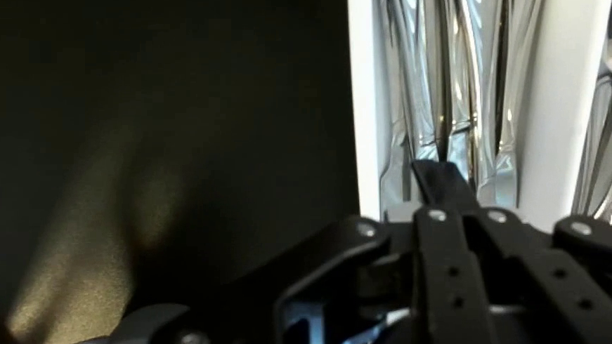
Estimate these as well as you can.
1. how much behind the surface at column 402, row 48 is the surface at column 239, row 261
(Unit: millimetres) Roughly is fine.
92 mm
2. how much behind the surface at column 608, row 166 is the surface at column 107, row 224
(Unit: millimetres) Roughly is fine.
39 mm
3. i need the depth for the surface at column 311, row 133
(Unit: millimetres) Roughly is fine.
262 mm
